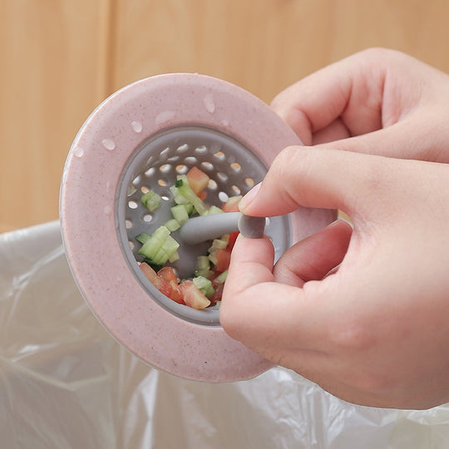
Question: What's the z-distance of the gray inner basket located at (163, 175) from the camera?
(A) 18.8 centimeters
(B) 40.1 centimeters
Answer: (B) 40.1 centimeters

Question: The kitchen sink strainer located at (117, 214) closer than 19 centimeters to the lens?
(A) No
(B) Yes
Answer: (A) No

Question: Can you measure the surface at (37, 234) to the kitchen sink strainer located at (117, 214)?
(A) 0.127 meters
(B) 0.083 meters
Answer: (A) 0.127 meters

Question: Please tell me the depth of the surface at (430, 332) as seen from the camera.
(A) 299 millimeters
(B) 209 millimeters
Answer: (A) 299 millimeters

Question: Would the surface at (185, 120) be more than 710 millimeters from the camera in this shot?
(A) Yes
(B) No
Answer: (B) No

